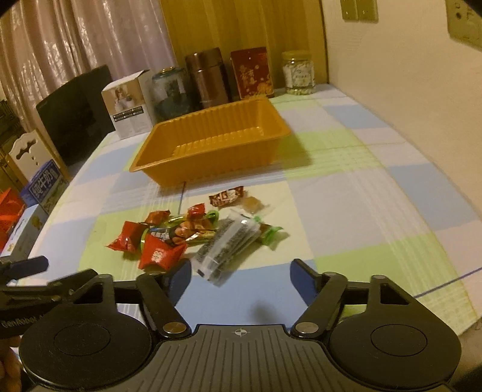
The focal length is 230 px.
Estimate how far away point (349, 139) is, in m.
0.40
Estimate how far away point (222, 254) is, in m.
0.24
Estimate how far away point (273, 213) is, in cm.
30.0
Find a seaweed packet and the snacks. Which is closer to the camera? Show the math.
Seaweed packet: at (226, 247), depth: about 24.2 cm
Snacks: at (191, 231), depth: about 27.7 cm
Depths: 24.2 < 27.7
Closer: seaweed packet
